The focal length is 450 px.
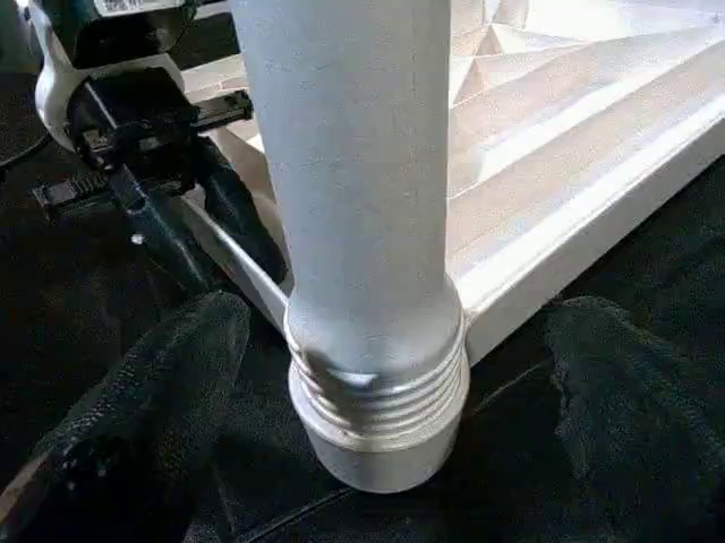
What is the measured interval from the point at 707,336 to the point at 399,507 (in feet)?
0.50

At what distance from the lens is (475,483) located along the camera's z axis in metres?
0.15

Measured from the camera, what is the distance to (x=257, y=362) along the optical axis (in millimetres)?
198

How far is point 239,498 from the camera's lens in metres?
0.15

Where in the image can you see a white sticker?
[142,6]

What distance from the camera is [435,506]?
147 millimetres

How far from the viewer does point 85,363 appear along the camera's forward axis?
0.674 feet

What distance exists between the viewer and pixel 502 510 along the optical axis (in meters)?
0.14

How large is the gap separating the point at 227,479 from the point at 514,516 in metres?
0.10

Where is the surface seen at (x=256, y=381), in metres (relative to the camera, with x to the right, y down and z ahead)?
(-0.046, 0.045, 0.190)

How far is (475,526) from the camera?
140 mm

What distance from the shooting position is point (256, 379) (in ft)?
0.63

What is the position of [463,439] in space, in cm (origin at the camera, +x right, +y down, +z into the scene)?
(3.6, 6.0, 16.3)
